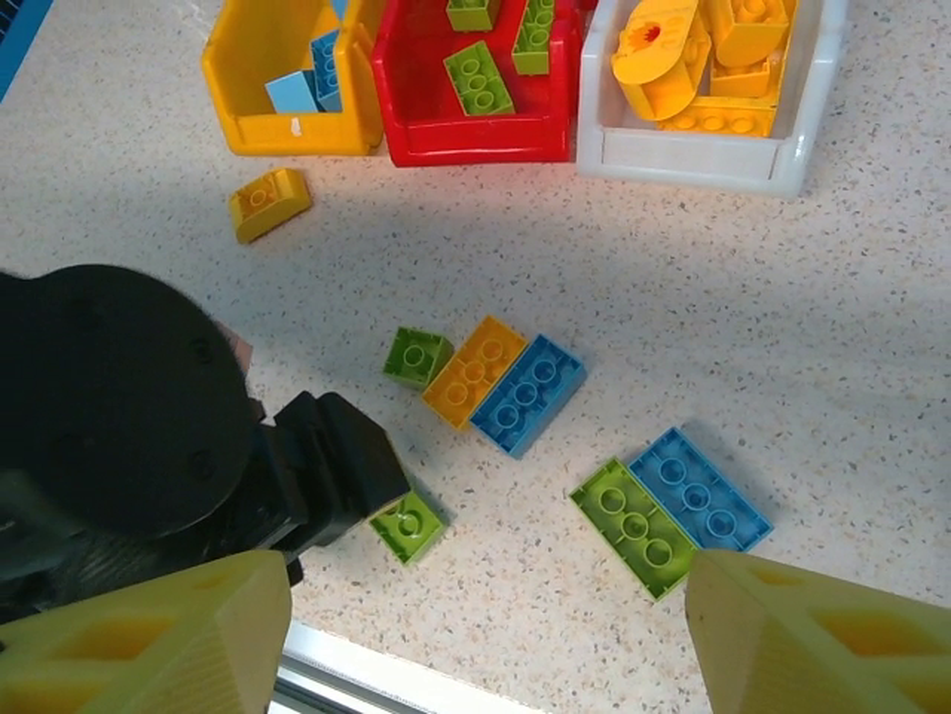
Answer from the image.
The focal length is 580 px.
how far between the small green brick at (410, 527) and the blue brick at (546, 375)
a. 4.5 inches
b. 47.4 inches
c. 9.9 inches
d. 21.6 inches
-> a
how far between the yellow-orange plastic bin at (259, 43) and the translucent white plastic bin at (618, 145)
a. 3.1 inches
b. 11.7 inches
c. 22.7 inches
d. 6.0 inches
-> b
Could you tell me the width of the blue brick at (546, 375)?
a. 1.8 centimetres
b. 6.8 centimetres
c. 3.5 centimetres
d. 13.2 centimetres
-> c
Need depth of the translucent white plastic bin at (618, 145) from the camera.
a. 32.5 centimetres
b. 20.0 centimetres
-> a
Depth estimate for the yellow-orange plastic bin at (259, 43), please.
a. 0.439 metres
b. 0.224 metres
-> a
